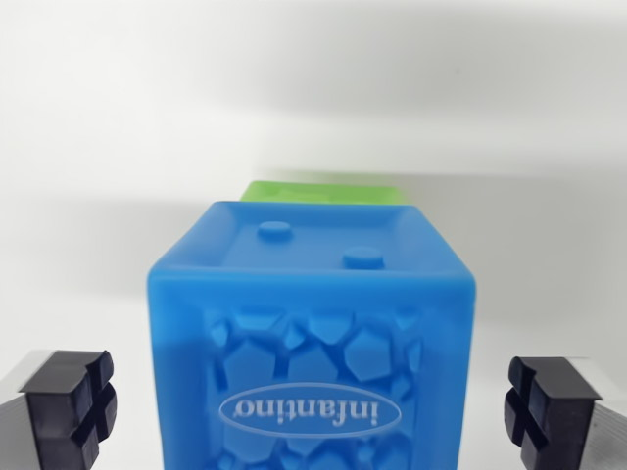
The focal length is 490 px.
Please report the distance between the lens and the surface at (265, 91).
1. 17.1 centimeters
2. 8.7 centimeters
1
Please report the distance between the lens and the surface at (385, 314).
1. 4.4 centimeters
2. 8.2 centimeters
2
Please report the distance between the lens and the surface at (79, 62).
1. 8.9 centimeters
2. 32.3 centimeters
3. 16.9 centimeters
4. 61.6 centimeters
3
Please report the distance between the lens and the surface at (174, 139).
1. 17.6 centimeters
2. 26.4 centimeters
1
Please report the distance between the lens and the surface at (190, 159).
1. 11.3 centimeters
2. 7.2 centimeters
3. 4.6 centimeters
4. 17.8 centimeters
4
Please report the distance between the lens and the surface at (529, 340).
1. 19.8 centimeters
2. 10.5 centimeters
1
